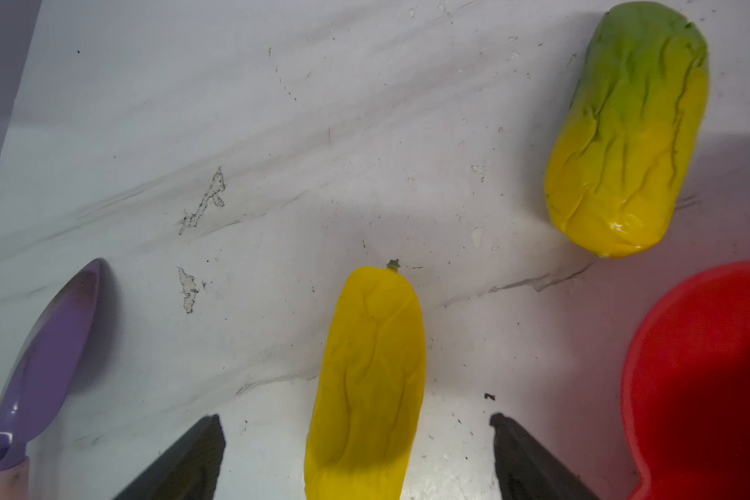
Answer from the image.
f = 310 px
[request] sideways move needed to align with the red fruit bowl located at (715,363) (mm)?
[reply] 161 mm right
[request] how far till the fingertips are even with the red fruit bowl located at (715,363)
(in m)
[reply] around 0.041 m
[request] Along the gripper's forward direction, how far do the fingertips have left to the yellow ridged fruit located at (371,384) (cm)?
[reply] around 3.0 cm
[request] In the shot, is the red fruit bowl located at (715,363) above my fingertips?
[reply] yes
